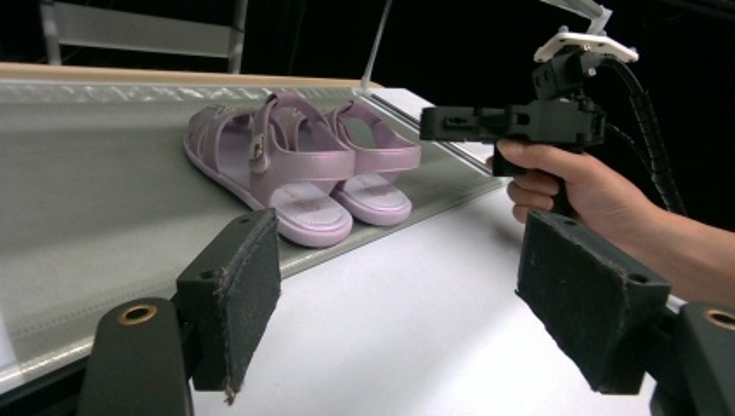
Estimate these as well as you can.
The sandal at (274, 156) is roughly 8.3 cm across.
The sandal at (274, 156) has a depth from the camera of 22.6 cm.
